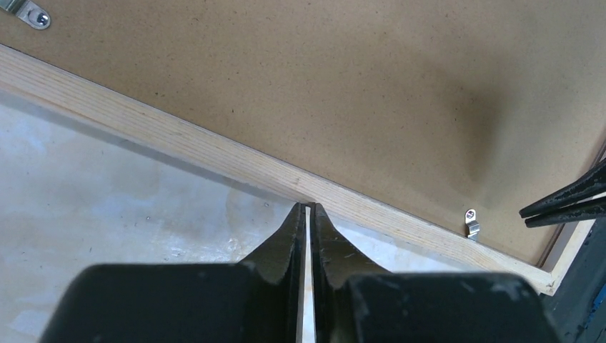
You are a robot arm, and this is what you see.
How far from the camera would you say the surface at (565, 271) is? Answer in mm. ~231 mm
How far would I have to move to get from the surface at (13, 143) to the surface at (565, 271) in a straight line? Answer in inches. ~13.5 in
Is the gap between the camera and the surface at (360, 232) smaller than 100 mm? no
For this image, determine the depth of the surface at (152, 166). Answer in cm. ~14.2 cm
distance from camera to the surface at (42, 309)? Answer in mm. ~141 mm
